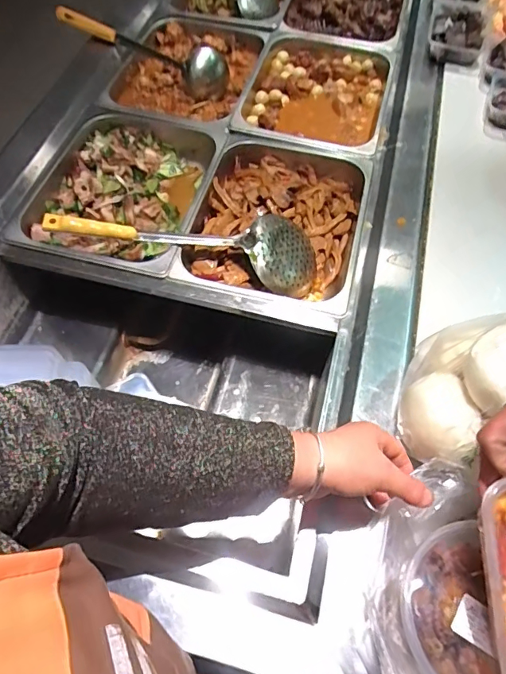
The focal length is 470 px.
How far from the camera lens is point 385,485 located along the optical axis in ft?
1.36

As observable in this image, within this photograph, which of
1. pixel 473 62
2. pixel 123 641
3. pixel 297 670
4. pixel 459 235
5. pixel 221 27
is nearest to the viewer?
pixel 123 641

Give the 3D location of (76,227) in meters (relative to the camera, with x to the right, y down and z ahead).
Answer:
(-0.241, -0.149, 0.646)

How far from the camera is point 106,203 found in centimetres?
76.6

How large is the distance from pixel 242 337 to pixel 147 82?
547 mm

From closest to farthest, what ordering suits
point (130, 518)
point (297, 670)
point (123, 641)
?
point (123, 641), point (130, 518), point (297, 670)

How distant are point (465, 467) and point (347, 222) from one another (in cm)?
42.7

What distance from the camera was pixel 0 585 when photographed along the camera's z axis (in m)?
0.17

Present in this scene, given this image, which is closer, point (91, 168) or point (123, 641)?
point (123, 641)

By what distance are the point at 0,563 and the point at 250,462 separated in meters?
0.23

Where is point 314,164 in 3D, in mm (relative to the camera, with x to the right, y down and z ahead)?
(105, -294, 808)

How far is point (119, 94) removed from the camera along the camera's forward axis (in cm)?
89.0

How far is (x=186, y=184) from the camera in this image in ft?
2.68

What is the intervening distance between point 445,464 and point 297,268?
348mm

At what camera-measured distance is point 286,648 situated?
440 millimetres

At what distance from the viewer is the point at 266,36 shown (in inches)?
38.42

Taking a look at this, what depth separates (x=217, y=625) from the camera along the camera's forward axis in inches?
17.82

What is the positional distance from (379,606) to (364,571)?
0.123 feet

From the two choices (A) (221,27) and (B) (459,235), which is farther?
(A) (221,27)

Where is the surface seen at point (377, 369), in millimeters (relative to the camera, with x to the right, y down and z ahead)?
(155, 40, 590)

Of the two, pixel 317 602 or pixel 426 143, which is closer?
pixel 317 602

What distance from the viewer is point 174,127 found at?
83.7 centimetres

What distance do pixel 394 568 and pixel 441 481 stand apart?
0.10 meters
